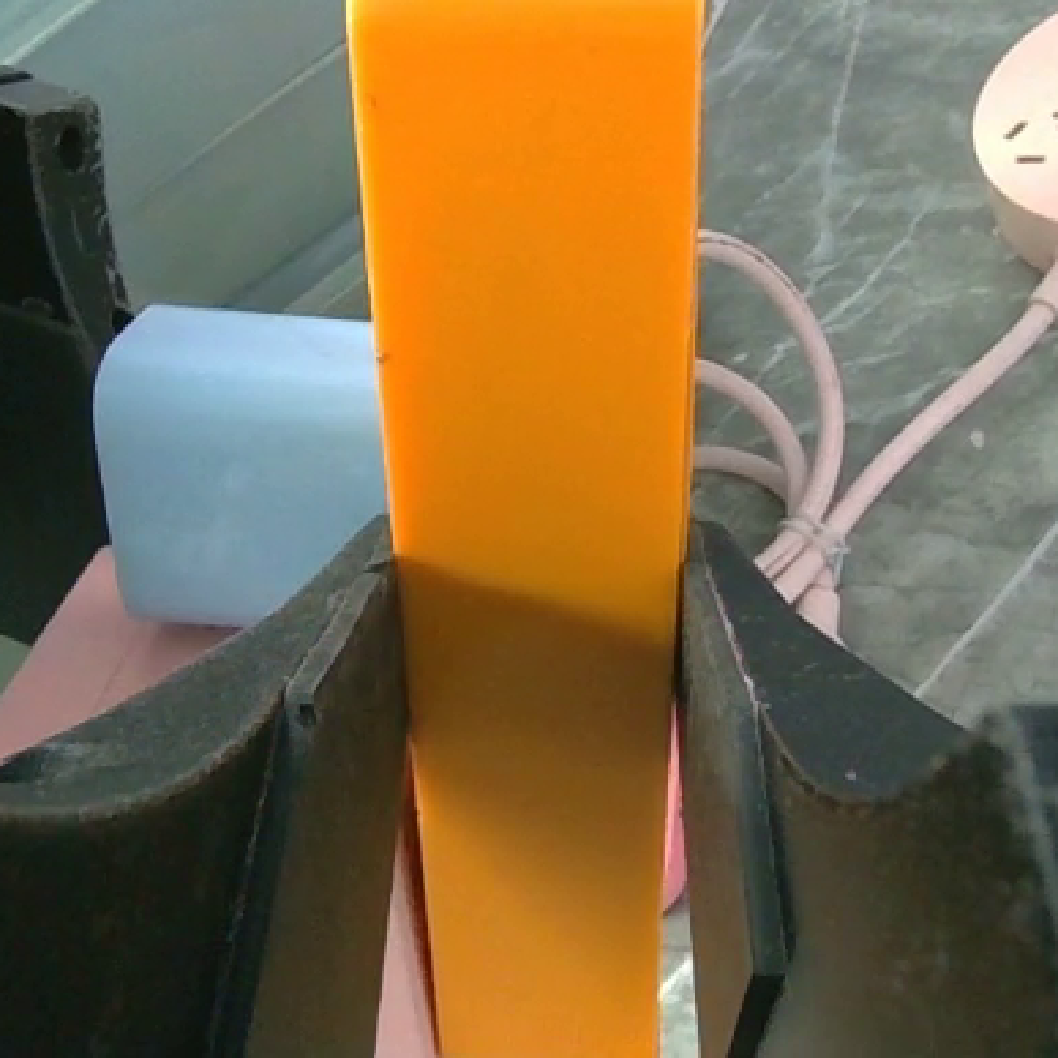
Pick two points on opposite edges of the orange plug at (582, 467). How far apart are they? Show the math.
True size ≈ 3.1 cm
Opposite edges: (385, 467), (691, 467)
Size in the image = 691 - 385 = 306 px
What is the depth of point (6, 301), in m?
0.192
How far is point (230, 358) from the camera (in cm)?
14.7
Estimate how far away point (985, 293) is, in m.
0.352
